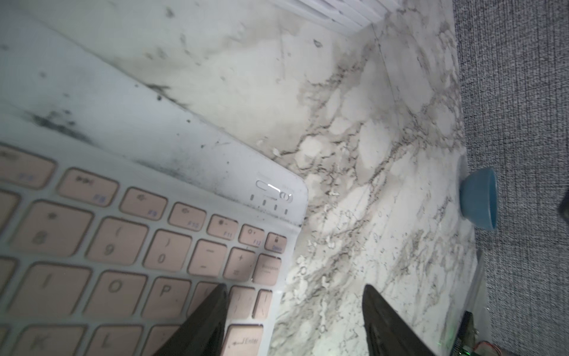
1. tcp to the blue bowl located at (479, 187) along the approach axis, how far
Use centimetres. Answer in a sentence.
Along the tool axis, the blue bowl located at (479, 187) sits beyond the tool tip by 24.4 centimeters.
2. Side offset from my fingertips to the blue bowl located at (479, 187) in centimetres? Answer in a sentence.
The sideways correction needed to align the end effector with the blue bowl located at (479, 187) is 33.6 centimeters to the right.
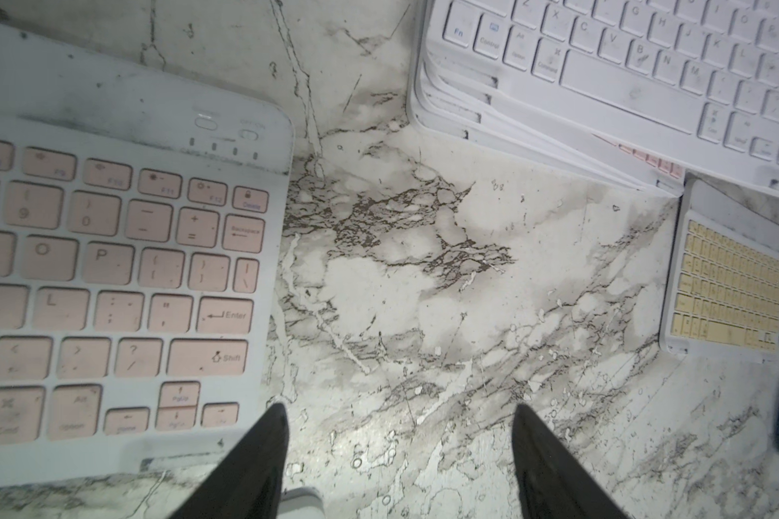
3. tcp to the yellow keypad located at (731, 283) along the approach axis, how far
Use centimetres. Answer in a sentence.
Along the tool axis, the yellow keypad located at (731, 283) sits beyond the tool tip by 22.3 centimeters.
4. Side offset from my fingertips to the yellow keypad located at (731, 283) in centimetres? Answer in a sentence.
The sideways correction needed to align the end effector with the yellow keypad located at (731, 283) is 35.6 centimeters to the right.
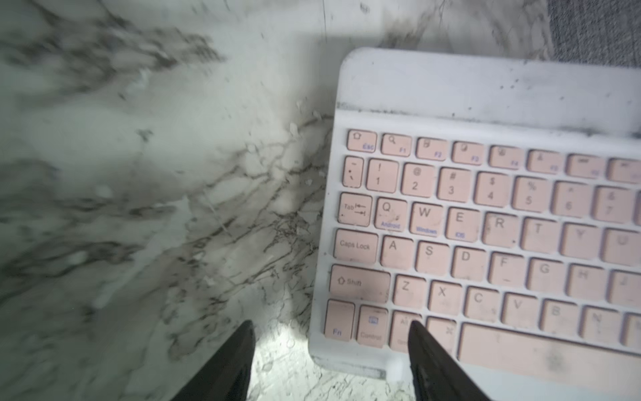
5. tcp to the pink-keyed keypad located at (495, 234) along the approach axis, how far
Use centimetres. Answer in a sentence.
Along the tool axis, the pink-keyed keypad located at (495, 234) sits beyond the tool tip by 2.2 centimeters.
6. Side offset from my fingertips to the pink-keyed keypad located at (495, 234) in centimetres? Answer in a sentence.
The sideways correction needed to align the end effector with the pink-keyed keypad located at (495, 234) is 7.7 centimeters to the right.
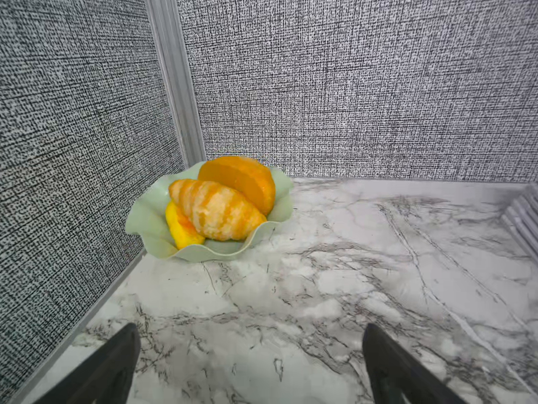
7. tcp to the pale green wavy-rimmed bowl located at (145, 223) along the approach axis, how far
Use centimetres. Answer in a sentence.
Along the tool axis, the pale green wavy-rimmed bowl located at (145, 223) sits beyond the tool tip by 16.7 centimeters.
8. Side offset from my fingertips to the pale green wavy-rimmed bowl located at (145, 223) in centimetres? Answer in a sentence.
The sideways correction needed to align the end effector with the pale green wavy-rimmed bowl located at (145, 223) is 11.6 centimeters to the left.
